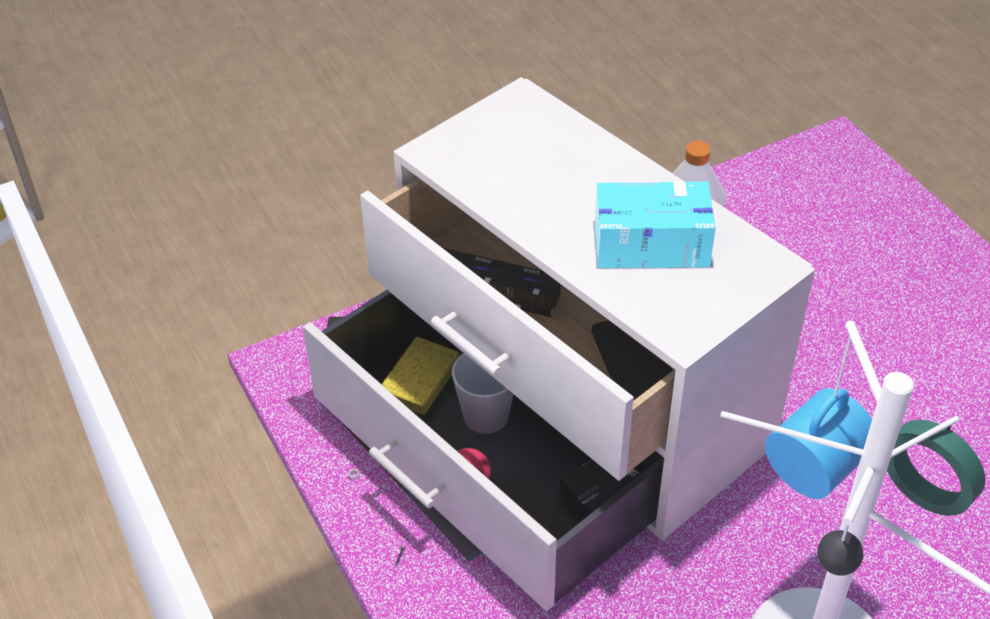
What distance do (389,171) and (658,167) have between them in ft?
6.356

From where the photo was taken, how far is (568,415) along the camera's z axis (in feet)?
5.177

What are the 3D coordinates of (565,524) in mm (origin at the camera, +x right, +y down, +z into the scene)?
(87, 265, 1712)

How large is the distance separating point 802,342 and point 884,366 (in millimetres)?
114

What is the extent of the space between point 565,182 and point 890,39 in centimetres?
254.7

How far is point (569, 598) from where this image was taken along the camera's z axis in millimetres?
1660

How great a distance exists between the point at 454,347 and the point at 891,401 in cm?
77.7

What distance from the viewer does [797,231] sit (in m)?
2.087

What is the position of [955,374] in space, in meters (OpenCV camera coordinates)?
(0.627, 0.089, 1.891)

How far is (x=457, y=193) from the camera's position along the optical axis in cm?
167.1

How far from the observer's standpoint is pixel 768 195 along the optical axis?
214.2 centimetres

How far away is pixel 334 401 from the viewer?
1809mm

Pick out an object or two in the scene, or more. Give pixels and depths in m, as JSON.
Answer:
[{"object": "ball", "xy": [840, 553], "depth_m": 1.300}, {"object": "box", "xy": [654, 224], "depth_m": 1.539}]

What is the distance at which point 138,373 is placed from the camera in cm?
311.1

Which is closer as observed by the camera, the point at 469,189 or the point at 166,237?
the point at 469,189

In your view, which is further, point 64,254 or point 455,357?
point 64,254

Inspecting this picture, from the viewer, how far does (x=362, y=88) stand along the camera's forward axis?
12.483ft
